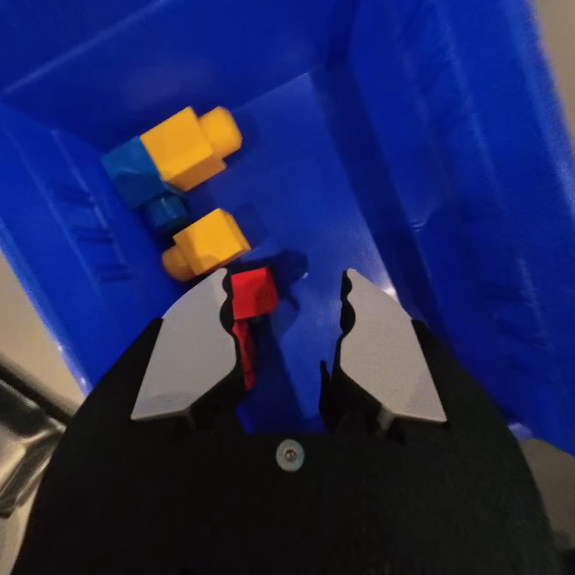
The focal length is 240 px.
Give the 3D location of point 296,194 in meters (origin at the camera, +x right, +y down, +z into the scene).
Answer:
(0.007, -0.072, 0.186)

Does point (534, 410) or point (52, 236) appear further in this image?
point (534, 410)

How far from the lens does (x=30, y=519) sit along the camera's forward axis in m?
0.04

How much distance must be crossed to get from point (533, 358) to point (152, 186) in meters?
0.24

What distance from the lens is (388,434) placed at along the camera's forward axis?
0.211ft

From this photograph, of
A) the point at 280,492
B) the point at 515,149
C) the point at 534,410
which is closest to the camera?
the point at 280,492

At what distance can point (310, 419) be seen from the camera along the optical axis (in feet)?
0.69

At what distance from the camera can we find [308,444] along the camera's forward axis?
0.05 m

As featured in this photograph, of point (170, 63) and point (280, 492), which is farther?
point (170, 63)

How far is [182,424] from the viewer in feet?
0.20

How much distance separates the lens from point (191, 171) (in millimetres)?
160

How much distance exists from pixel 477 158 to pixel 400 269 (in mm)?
90

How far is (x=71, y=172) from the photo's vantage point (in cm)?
13.6

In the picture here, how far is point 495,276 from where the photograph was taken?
13.0 cm

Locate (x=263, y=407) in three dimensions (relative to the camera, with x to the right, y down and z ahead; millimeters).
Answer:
(-21, 104, 208)

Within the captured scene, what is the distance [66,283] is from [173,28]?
0.13 meters

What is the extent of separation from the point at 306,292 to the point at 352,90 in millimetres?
151

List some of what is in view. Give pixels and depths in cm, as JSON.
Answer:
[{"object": "blue bin", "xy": [404, 155], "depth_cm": 15.7}, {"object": "blue block", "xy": [134, 174], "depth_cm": 15.7}, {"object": "red block", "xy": [253, 292], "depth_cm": 16.5}]
